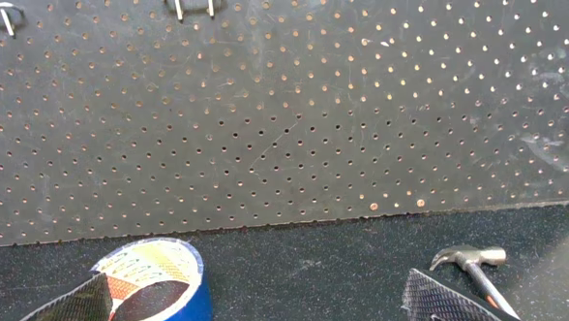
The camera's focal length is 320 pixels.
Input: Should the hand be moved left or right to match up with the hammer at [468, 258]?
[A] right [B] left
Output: A
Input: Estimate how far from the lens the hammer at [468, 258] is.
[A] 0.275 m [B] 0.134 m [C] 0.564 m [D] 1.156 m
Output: A
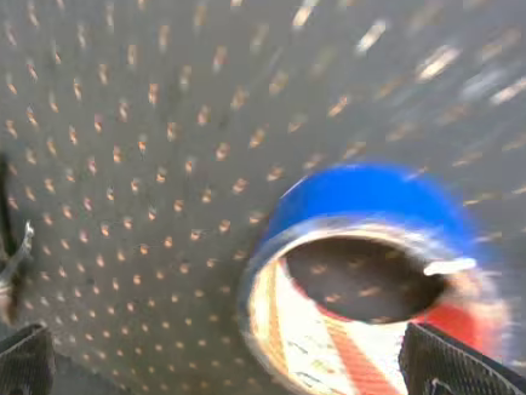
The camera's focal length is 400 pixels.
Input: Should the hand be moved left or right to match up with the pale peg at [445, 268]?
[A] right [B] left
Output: A
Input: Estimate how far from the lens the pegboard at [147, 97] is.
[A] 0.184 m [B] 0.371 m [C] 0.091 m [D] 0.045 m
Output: A
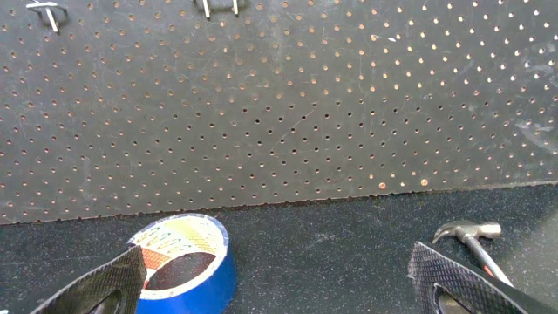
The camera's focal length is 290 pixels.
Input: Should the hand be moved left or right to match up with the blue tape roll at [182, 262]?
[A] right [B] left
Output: B
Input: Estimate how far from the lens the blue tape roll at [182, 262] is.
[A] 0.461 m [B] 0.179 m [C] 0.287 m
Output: C
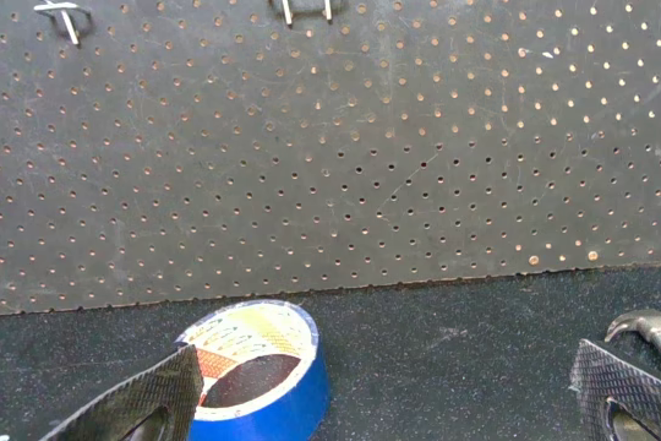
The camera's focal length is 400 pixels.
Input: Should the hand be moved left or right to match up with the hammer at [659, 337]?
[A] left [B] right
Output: B
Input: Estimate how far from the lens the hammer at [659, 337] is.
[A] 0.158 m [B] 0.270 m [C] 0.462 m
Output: B
